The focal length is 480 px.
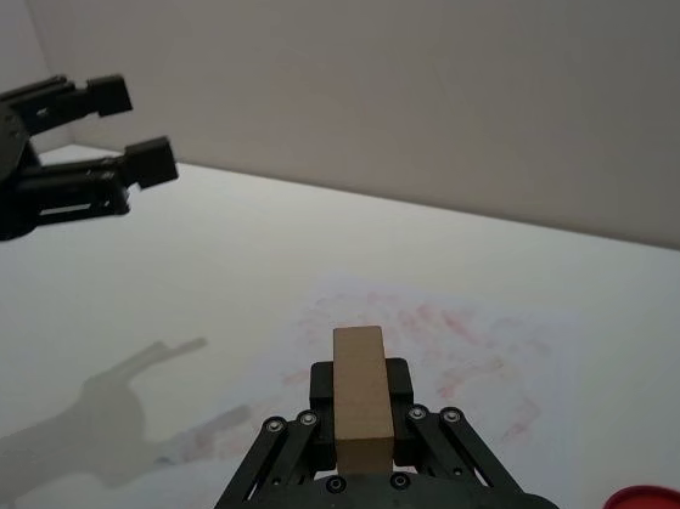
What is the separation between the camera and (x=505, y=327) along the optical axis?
1.179ft

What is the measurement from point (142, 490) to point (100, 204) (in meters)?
0.159

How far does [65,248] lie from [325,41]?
0.353 meters

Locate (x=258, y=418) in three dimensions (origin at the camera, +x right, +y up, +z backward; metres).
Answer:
(-0.050, -0.101, -0.295)

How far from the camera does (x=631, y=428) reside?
10.84 inches

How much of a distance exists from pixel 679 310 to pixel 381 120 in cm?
33.0

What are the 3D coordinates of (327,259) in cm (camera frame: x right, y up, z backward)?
(-1.1, -0.5, -45.7)

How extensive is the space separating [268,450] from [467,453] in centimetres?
5.5

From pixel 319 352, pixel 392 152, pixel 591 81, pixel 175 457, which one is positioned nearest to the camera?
pixel 175 457

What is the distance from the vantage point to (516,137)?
0.463 meters

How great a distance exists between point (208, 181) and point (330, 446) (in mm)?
551

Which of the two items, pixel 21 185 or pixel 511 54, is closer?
pixel 21 185

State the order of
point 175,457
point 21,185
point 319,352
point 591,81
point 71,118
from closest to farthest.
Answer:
point 21,185
point 71,118
point 175,457
point 319,352
point 591,81

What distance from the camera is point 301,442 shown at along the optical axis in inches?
5.37

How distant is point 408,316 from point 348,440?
0.796 feet

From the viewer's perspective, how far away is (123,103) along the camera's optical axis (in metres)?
0.258

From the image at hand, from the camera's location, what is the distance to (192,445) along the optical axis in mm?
279

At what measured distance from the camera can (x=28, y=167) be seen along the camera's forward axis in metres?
0.192

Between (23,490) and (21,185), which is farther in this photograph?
(23,490)

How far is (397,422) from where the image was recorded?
0.476 feet

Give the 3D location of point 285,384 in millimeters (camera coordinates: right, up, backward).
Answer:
(-36, -86, -319)

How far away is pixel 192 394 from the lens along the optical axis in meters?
0.314

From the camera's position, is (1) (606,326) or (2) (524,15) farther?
(2) (524,15)
